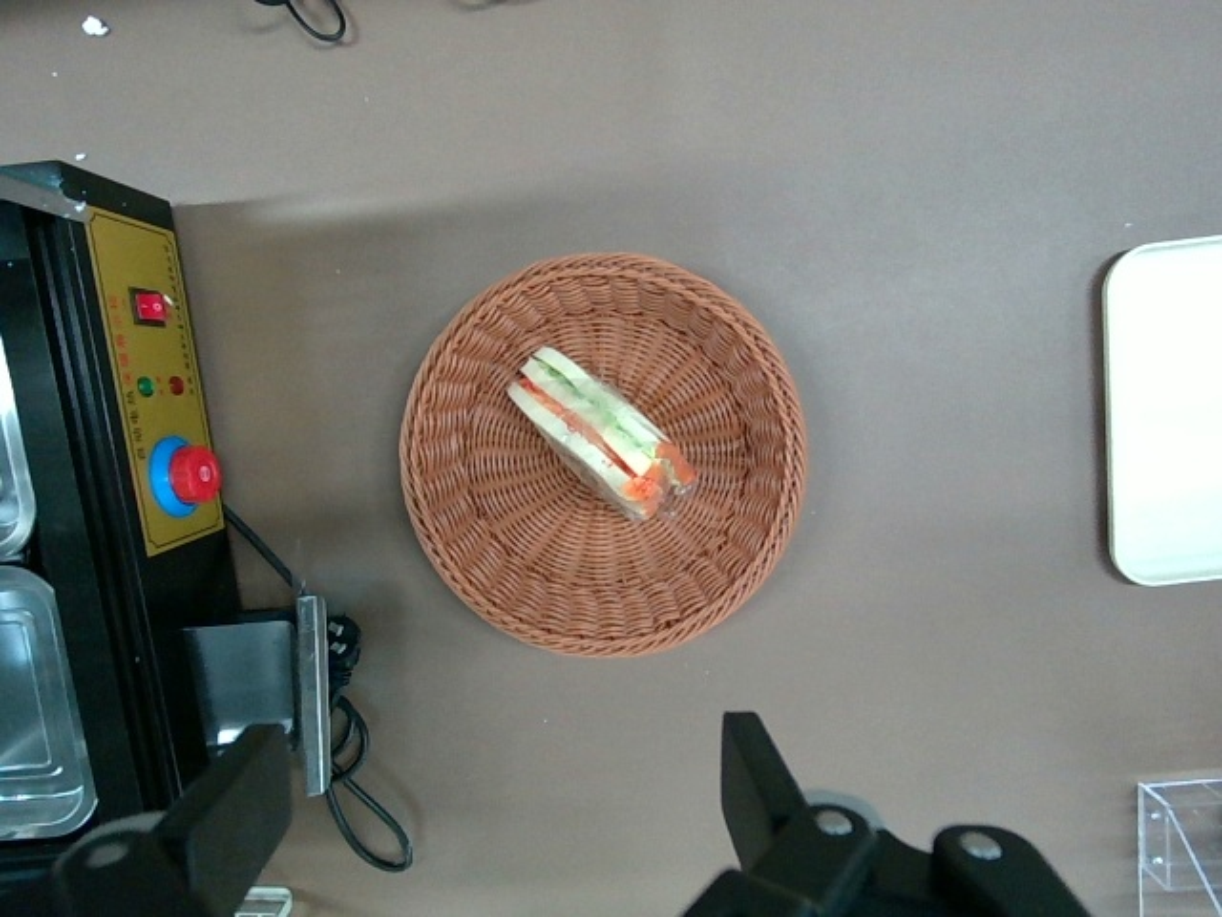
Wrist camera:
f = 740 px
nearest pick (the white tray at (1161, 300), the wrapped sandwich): wrapped sandwich
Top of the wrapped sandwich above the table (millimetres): 131
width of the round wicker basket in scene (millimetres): 292
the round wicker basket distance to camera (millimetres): 585
